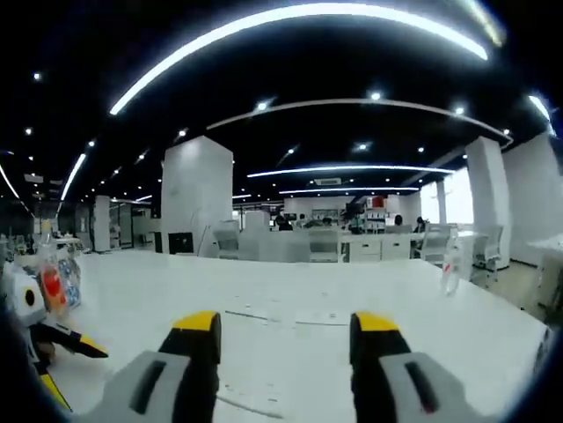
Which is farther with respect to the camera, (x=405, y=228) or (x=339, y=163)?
(x=339, y=163)

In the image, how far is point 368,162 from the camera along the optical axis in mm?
4267

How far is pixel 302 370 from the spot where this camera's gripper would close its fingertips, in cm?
16.7

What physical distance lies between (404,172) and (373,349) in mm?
5802

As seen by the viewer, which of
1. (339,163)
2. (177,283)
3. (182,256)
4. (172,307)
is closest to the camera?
(172,307)

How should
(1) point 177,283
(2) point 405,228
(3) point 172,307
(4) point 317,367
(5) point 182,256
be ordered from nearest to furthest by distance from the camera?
(4) point 317,367 < (3) point 172,307 < (1) point 177,283 < (5) point 182,256 < (2) point 405,228

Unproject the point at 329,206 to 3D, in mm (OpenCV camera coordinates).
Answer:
(1217, -492, 4815)

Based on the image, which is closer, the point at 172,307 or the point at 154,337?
the point at 154,337

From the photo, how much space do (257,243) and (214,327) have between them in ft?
3.812

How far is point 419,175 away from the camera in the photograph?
14.643ft

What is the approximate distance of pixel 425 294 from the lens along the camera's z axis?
378 millimetres

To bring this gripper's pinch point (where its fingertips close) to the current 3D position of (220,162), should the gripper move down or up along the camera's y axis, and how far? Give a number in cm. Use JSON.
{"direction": "up", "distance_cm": 117.2}

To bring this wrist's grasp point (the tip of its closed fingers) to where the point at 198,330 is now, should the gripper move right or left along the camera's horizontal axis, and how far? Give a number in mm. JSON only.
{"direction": "left", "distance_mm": 55}

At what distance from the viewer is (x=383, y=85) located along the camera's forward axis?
5.557 feet

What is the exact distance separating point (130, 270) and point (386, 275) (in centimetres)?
115.0

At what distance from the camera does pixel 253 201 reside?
15.766ft

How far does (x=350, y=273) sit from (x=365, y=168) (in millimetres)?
4449

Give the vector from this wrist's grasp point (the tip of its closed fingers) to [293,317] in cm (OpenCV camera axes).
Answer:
(1.0, 14.7, 24.4)

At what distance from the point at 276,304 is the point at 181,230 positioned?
2748mm

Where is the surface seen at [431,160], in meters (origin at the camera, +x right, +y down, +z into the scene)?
(4.001, -1.743, 3.608)

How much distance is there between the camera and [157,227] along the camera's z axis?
11.059 ft

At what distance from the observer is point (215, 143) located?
113.09 inches

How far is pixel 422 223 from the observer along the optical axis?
3.211 meters

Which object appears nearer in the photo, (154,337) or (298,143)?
(154,337)

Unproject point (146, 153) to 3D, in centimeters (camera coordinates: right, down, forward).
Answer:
(-300.7, -156.7, 302.3)

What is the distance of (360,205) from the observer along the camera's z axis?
192.01 inches

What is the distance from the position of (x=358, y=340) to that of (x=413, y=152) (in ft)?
16.160
